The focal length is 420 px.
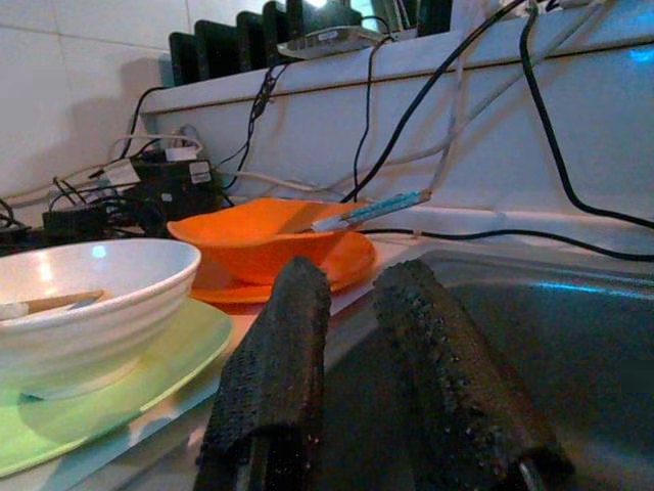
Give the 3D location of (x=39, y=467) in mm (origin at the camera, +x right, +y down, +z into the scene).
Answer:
(-130, 102, 183)

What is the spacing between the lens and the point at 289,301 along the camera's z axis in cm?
7.9

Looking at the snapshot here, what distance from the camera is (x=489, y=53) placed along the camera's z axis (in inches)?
15.82

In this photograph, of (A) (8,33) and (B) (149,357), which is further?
(A) (8,33)

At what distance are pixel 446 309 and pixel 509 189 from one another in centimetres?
40.7

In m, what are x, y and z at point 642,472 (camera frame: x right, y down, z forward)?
(0.264, 0.193, 0.341)

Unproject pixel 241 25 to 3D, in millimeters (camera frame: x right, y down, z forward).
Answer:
(-141, -359, 672)

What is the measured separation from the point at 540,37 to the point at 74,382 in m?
0.45

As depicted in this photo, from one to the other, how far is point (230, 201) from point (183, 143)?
17.1 centimetres

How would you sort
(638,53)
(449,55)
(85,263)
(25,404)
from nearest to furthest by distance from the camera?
1. (25,404)
2. (85,263)
3. (638,53)
4. (449,55)

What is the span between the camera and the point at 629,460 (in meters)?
0.35

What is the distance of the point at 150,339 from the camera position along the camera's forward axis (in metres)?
0.23

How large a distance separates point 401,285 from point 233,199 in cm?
61.7

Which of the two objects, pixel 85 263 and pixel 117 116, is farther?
pixel 117 116

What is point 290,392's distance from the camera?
6.1 cm

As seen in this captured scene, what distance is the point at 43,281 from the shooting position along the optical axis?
0.908 feet

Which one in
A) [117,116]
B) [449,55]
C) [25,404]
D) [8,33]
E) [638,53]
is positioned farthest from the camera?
[117,116]

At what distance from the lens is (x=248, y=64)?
26.69 inches

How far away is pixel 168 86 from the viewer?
31.91 inches

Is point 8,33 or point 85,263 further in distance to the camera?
point 8,33

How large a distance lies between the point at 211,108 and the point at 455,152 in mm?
426

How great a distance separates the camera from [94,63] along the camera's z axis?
71.1 centimetres

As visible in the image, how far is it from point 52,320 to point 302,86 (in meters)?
0.45
